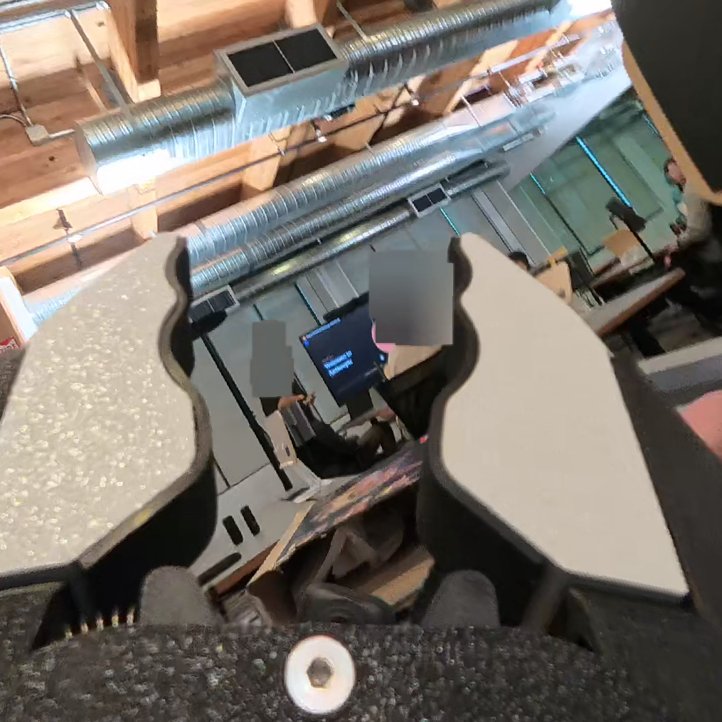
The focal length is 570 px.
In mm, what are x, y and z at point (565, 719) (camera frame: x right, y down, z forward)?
(17, 29, 54)

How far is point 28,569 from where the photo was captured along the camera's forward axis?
0.206 ft

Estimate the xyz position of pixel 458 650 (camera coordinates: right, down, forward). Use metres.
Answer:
(0.008, 0.025, 0.058)

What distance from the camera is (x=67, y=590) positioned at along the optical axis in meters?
0.063

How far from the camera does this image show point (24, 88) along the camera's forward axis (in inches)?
115.96

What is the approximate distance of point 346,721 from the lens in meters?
0.053

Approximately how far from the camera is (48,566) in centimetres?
6.3

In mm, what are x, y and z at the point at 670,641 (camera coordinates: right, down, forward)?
(30, 27, 64)

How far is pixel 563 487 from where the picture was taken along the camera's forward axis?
0.077 metres

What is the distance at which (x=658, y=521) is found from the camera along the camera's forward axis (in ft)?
0.244

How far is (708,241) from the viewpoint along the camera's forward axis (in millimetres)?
3683

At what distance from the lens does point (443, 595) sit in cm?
6.6
